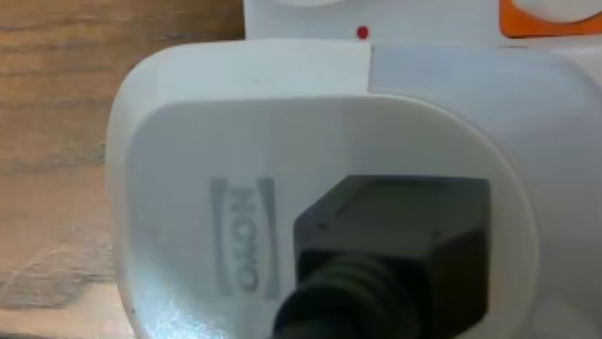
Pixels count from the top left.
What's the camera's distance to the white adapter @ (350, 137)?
Roughly 72 mm.
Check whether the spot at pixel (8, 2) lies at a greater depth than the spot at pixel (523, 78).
Yes.
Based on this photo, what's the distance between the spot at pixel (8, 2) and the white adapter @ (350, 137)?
Roughly 112 mm.
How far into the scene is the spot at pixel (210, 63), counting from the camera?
Roughly 77 mm.
